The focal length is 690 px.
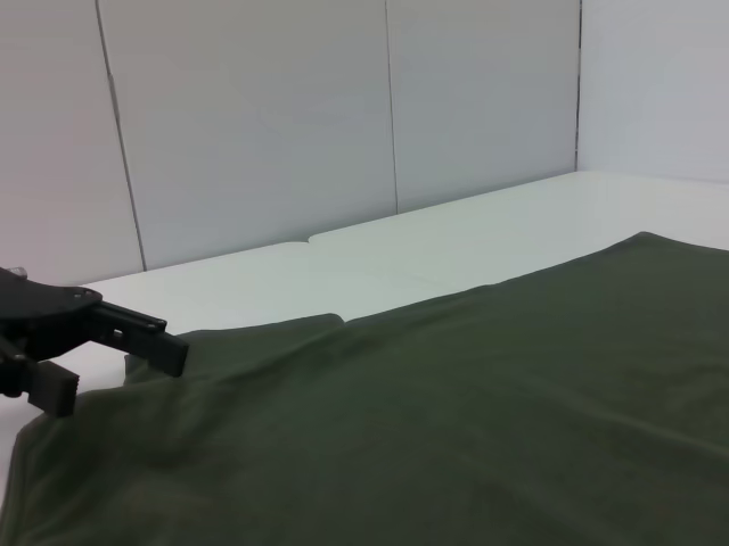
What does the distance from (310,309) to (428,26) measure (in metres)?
0.542

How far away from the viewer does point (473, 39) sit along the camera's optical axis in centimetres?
106.0

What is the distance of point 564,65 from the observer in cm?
116.7

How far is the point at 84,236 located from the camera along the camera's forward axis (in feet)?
2.646

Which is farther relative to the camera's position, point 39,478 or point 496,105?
point 496,105

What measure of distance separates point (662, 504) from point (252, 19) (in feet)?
2.414

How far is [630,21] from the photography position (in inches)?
42.97

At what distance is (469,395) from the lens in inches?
18.34

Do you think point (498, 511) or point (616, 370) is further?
point (616, 370)

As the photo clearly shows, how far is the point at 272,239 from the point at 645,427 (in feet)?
2.042

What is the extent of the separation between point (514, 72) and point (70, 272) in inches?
28.82

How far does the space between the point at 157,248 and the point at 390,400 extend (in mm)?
494

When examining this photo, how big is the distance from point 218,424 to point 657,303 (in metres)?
0.389

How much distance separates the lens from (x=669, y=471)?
36.9 centimetres

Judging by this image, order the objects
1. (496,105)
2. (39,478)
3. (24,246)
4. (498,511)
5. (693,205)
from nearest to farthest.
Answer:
1. (498,511)
2. (39,478)
3. (24,246)
4. (693,205)
5. (496,105)

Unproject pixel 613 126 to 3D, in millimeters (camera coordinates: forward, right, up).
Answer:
(1160, 404, 248)

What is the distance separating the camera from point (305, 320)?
62.6 centimetres

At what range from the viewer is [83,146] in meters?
0.787

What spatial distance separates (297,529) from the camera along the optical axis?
1.135 ft

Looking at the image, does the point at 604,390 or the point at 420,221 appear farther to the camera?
the point at 420,221

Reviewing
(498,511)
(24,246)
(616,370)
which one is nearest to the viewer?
(498,511)

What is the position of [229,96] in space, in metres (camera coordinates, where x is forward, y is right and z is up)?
(0.868, -0.177, 0.224)

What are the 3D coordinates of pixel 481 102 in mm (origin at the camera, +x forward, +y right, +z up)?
(1094, 174, 272)
